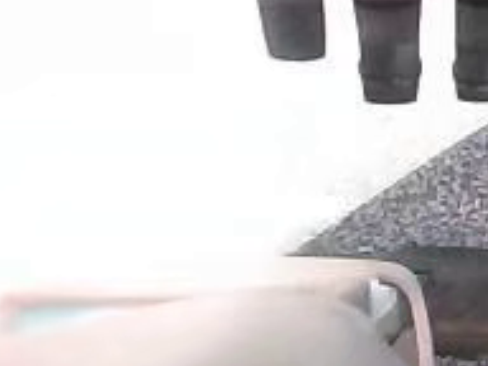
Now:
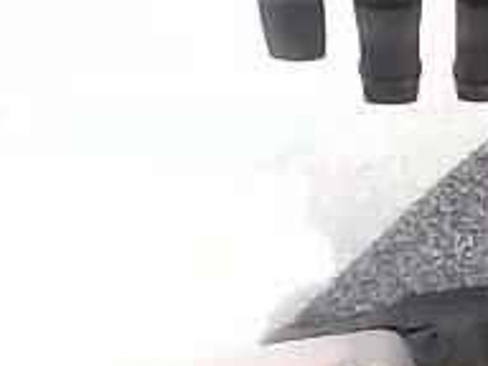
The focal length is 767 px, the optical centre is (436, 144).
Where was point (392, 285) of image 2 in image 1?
[396, 233]
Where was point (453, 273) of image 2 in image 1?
[456, 231]
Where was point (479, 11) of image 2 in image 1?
on the gripper
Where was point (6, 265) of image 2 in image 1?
[33, 151]
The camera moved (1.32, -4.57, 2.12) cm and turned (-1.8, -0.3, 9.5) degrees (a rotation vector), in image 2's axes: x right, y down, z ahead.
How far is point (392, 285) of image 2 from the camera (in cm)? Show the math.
Same point in image 1: (396, 233)
Lens distortion: small
With the camera's turn undone = (396, 233) rotated by (1.8, 0.3, -9.5) degrees = (413, 214)
Disparity in y = 214 - 285 = -71 px
Pixels from centre = 214 - 144 = 70 px
Depth = (focal length * move down - pixels from centre * move ahead) / disparity = (767 * (-4.57) - 70 * 2.12) / (-71) = (-3505.19 - 148.4) / (-71) = -3653.59 / (-71) = 51.5 cm
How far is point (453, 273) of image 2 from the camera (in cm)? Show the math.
Same point in image 1: (456, 231)
Lens distortion: small
With the camera's turn undone = (456, 231) rotated by (1.8, 0.3, -9.5) degrees = (472, 202)
Disparity in y = 202 - 273 = -71 px
Pixels from centre = 202 - 144 = 58 px
Depth = (focal length * move down - pixels from centre * move ahead) / disparity = (767 * (-4.57) - 58 * 2.12) / (-71) = (-3505.19 - 122.96) / (-71) = -3628.15 / (-71) = 51.1 cm
